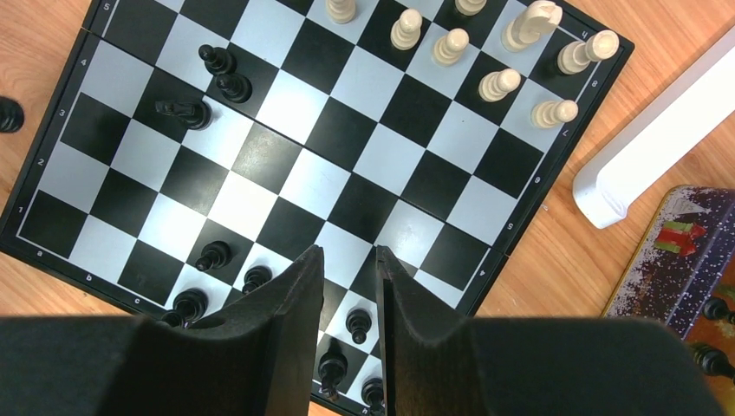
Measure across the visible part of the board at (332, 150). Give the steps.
True size ≈ 27.8 cm
Edge pixels: (81, 30), (518, 239)
Apparent size = √((518 - 81)² + (239 - 30)²) = 484 px
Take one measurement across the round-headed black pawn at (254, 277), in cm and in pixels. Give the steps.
True size ≈ 1.6 cm
Edge pixels: (244, 284), (269, 269)
Apparent size = √((269 - 244)² + (284 - 269)²) = 29 px
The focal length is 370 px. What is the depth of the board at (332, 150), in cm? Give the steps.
Distance = focal length × true size / apparent size = 370 × 27.8 / 484 = 21.3 cm
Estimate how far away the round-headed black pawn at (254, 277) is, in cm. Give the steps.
Distance = focal length × true size / apparent size = 370 × 1.6 / 29 = 20.4 cm
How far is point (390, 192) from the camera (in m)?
0.22
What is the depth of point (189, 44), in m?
0.21
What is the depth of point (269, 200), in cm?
21.9
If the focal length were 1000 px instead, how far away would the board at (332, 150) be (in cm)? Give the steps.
Distance = focal length × true size / apparent size = 1000 × 27.8 / 484 = 57.4 cm
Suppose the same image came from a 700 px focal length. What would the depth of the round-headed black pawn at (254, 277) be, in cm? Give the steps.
Distance = focal length × true size / apparent size = 700 × 1.6 / 29 = 38.6 cm
